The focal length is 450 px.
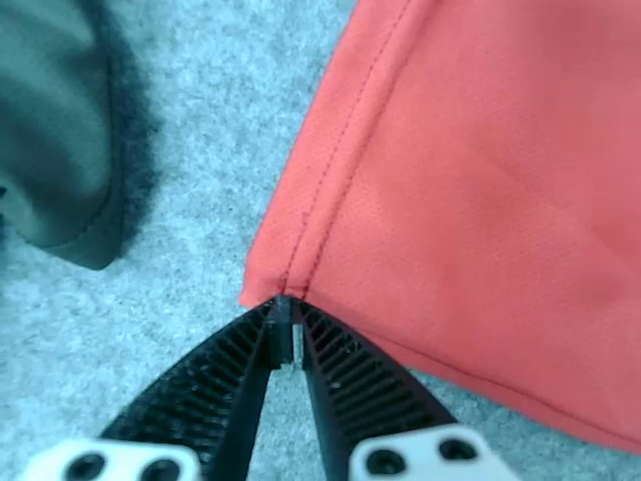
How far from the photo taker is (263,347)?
10.4cm

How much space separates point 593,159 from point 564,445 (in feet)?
0.28

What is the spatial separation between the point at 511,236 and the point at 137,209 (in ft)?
0.34

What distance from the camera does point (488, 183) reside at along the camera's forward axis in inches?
4.92

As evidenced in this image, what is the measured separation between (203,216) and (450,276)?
0.229 ft

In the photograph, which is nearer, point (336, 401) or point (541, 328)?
point (336, 401)

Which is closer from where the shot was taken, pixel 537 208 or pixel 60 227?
pixel 60 227

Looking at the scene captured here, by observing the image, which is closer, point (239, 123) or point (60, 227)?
point (60, 227)

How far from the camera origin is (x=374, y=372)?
9.0cm

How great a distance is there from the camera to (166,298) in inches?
4.97

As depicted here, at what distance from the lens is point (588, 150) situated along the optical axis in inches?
4.92

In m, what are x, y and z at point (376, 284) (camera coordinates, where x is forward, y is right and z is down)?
(0.126, 0.019, 0.014)

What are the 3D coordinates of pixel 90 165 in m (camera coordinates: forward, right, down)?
(0.102, -0.048, -0.015)

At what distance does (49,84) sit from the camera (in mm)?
97

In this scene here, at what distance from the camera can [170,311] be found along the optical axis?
127 mm

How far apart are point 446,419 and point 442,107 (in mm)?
80

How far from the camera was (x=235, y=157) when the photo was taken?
0.403 ft

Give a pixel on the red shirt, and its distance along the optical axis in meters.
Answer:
[481,179], 0.125 meters
